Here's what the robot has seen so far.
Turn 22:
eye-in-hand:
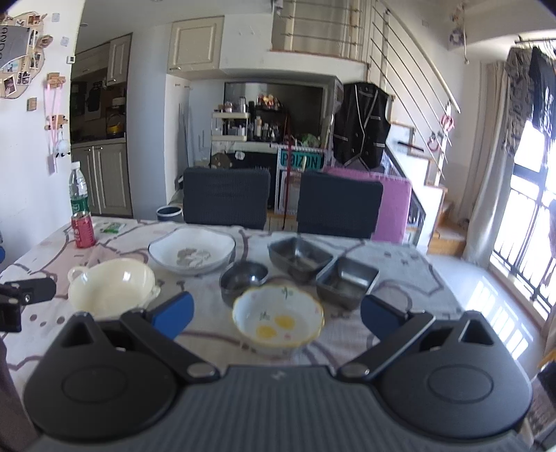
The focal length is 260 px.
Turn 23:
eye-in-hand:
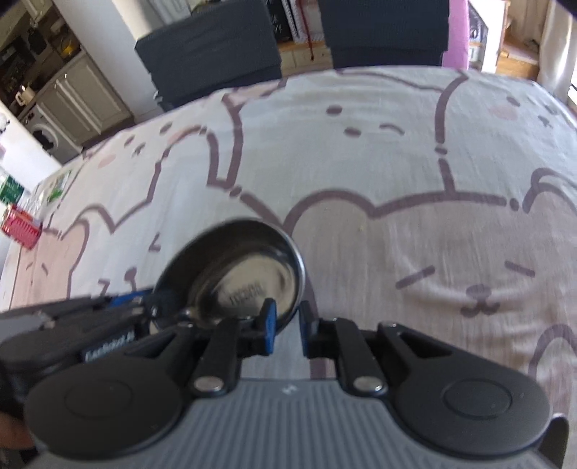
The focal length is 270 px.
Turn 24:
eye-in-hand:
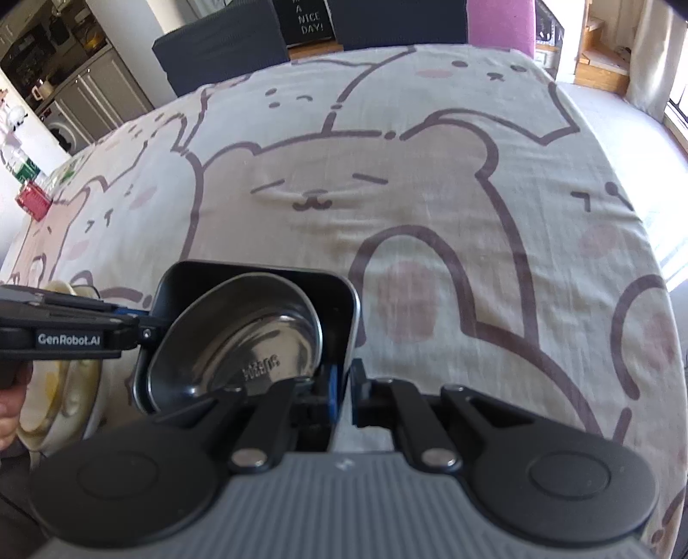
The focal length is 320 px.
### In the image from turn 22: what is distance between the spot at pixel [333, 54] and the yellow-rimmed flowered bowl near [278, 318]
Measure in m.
approximately 2.615 m

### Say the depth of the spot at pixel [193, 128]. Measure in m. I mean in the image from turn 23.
approximately 0.344 m

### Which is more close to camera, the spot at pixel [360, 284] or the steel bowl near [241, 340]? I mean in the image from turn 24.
the steel bowl near [241, 340]

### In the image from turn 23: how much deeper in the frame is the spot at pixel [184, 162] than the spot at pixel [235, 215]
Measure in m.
approximately 0.057 m

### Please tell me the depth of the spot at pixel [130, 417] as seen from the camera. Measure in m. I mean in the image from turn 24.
approximately 0.225 m

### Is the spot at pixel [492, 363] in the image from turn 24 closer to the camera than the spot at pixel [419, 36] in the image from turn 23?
yep

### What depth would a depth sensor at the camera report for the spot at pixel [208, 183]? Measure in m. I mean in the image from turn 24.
approximately 0.332 m

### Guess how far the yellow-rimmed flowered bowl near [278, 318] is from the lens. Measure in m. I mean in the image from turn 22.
approximately 0.444 m

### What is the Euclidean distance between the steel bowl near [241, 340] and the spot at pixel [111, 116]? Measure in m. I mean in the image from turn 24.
approximately 3.005 m

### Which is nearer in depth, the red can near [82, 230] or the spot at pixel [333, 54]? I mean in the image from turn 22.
the red can near [82, 230]

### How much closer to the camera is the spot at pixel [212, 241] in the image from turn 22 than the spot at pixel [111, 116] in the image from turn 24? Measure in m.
1.206 m

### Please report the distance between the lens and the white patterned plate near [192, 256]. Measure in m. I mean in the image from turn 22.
approximately 0.628 m

